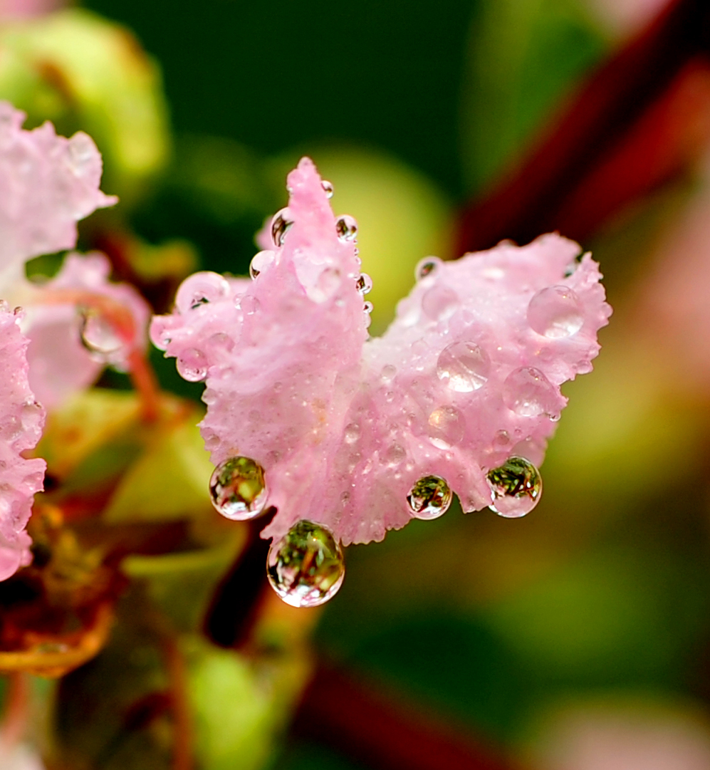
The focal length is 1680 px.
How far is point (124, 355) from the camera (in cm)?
8.1
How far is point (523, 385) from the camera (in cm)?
6.6
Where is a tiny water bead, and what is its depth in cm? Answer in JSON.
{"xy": [305, 565], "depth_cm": 6.3}
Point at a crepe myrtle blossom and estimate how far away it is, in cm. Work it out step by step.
Location: (382, 389)
Endpoints: (200, 426), (607, 321)
Apparent span = √((607 - 200)² + (426 - 321)²) = 420 px
Physical span ≈ 1.6 cm
Distance from the camera = focal length · physical span / apparent span = 1680 · 1.6 / 420 = 6.4 cm
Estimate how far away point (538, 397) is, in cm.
6.5
